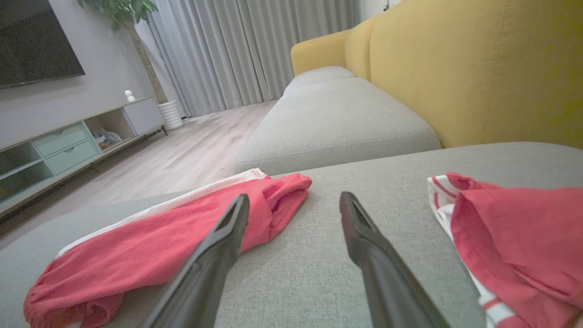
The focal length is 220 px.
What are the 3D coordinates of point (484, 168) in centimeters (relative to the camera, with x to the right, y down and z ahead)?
(25.6, -1.9, 29.1)

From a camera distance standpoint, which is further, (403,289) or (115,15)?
(115,15)

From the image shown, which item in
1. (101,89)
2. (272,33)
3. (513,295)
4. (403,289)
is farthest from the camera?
(272,33)

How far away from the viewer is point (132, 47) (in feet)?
9.364

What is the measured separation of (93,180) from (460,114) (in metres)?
2.509

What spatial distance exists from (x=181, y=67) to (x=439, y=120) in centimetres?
392.9

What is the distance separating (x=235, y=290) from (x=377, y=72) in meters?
1.306

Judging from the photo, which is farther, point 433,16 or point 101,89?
point 101,89

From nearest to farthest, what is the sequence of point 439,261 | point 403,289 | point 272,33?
point 403,289 → point 439,261 → point 272,33

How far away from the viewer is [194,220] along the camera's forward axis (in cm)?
25.0

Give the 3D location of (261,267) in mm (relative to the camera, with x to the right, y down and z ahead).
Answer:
(-29, 80, 211)

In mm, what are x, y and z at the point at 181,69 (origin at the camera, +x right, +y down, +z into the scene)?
(-1732, -1767, 3468)

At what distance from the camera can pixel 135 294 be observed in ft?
0.688

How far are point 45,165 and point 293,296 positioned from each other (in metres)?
2.273

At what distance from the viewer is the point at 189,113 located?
379.3cm

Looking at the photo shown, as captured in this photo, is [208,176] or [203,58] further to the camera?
[203,58]

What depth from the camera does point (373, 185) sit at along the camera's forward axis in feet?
0.975

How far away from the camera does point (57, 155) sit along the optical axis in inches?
64.24

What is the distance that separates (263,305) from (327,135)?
0.477m

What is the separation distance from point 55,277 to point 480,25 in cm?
70.1

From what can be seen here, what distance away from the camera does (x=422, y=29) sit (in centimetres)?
60.7

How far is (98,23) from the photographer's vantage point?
238.3 centimetres

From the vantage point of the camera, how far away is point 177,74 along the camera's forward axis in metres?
3.506
